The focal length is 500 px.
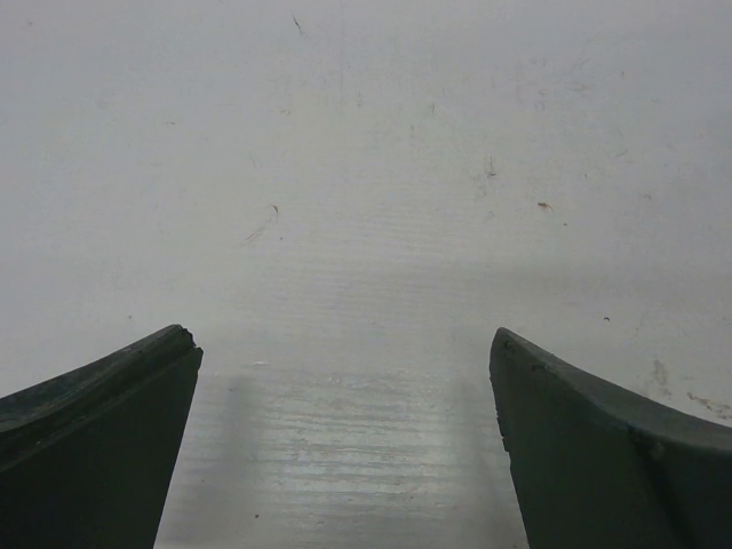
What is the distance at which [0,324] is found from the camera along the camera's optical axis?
19.0 cm

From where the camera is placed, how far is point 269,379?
18.1cm

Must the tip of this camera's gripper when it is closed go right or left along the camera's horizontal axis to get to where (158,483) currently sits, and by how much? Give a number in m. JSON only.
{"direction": "left", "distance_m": 0.042}

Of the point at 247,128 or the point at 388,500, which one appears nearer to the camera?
the point at 388,500

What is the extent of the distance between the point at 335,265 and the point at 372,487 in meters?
0.085

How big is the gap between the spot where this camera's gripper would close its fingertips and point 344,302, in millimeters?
46

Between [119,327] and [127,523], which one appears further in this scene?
[119,327]

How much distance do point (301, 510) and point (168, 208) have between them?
13.5 centimetres

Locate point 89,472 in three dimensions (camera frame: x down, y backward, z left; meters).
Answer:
(0.036, -0.086, 0.049)

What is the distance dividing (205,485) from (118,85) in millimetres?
199

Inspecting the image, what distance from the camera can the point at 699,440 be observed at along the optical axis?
0.070 m

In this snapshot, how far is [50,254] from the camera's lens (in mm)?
203

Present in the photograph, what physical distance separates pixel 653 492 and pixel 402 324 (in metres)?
0.124

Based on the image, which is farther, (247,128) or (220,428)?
(247,128)

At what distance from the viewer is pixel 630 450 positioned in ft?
0.247

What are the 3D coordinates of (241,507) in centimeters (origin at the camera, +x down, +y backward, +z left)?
(7.7, -16.2, 4.1)

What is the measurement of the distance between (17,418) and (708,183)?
0.257 m

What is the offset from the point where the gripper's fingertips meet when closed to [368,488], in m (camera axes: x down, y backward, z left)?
(0.053, -0.015, -0.009)

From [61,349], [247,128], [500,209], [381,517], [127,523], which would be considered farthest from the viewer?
[247,128]

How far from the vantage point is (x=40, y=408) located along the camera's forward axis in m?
0.080

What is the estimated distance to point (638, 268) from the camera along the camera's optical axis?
20.0 cm

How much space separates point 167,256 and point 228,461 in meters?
0.087

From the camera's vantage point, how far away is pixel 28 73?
25.1cm

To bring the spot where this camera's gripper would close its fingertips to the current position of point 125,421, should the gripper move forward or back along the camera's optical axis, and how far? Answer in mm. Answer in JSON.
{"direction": "back", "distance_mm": 49}

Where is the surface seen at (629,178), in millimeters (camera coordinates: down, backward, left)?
(-42, -219, -116)

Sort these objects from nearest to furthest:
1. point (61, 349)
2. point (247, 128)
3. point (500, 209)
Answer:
point (61, 349), point (500, 209), point (247, 128)

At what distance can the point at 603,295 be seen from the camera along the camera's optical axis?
19.5cm
